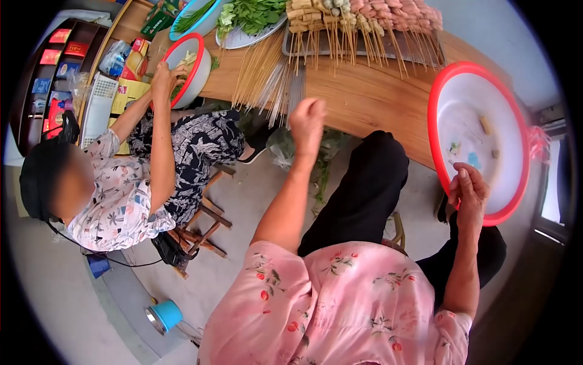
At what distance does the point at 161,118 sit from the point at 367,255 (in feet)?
1.814

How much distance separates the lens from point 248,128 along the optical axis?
0.908m

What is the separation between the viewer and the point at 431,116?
0.267m

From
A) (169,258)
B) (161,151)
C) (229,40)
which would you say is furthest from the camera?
(169,258)

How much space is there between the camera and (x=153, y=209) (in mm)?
411

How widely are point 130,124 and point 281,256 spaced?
2.405 feet

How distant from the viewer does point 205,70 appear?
0.564m

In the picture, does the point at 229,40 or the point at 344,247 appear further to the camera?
the point at 229,40

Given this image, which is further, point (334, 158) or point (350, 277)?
point (334, 158)

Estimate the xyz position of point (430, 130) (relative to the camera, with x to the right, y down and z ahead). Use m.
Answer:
(0.274, -0.098, 0.271)

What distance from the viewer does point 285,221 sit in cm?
33.8

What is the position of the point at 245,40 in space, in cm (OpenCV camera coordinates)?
(-15.6, -52.6, 53.8)

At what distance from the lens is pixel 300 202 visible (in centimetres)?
35.2

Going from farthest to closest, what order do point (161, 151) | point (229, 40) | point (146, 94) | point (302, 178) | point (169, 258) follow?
1. point (169, 258)
2. point (229, 40)
3. point (146, 94)
4. point (161, 151)
5. point (302, 178)

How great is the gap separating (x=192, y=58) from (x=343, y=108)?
2.277 ft

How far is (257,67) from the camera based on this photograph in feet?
1.722

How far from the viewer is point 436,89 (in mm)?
249

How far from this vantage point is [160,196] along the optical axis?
0.415 meters

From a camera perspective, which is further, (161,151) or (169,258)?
(169,258)

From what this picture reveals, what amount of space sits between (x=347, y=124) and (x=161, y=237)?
94.1 cm

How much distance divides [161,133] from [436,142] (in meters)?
0.621

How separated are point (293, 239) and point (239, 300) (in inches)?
7.11

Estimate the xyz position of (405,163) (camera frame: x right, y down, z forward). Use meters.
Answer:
(0.206, -0.031, 0.280)
